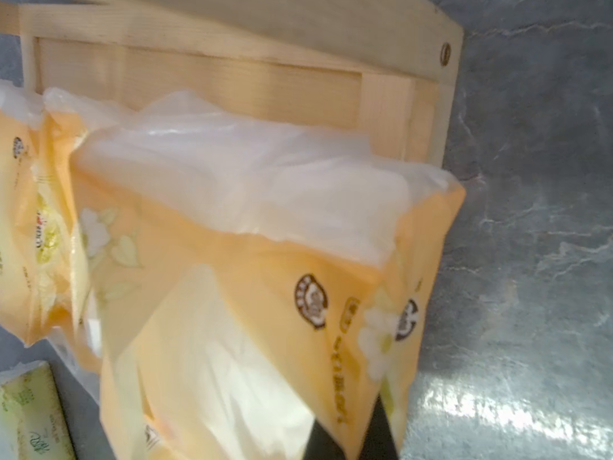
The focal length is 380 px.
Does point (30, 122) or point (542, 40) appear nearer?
point (542, 40)

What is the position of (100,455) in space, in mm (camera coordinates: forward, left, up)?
(379, 182, -186)

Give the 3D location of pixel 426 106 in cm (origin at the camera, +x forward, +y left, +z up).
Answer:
(12.3, -4.1, 3.9)

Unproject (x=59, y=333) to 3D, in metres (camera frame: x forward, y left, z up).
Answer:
(0.237, 0.139, -0.053)

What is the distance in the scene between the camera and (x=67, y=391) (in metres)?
0.396

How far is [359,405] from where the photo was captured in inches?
3.01

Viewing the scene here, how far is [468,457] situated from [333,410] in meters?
0.118

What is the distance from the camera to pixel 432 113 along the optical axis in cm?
12.7

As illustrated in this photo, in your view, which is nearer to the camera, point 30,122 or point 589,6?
point 589,6

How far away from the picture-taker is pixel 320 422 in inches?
3.12

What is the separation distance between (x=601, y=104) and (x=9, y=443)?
50.8 centimetres

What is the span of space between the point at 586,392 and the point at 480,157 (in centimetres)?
8.5

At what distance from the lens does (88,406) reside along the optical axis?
0.373 meters

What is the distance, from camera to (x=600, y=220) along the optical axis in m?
0.115

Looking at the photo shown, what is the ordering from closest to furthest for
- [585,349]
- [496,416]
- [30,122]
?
[585,349] < [496,416] < [30,122]

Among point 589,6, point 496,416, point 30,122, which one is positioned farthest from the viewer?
point 30,122

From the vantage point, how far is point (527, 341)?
13.6cm

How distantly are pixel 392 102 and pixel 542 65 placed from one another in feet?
0.165

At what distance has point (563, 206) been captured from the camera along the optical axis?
120mm

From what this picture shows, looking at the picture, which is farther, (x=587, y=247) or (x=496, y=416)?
(x=496, y=416)

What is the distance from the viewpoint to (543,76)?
0.115m

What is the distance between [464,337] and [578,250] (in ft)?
0.172

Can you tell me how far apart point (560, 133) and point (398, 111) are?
0.053 metres
